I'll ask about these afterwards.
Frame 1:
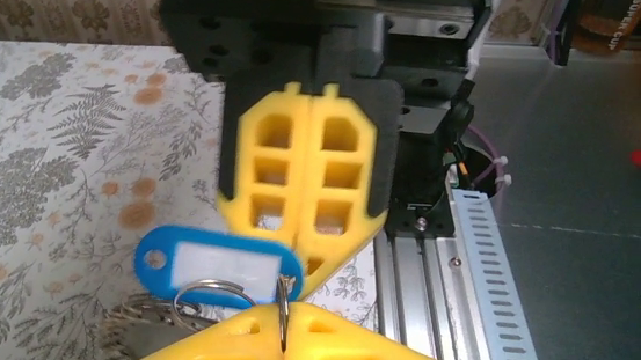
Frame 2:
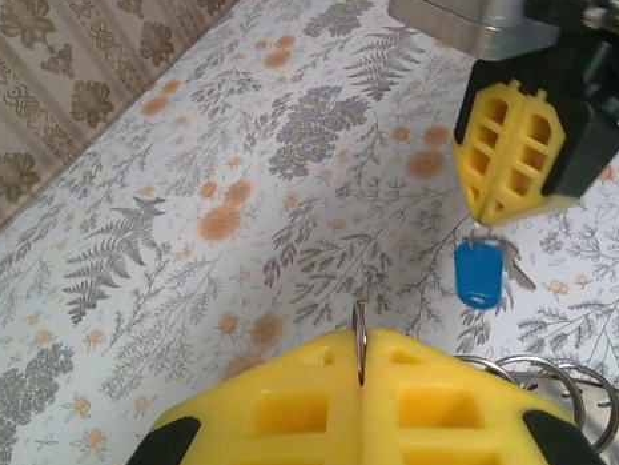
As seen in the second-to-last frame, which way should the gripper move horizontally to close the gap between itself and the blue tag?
left
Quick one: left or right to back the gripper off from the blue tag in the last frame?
left
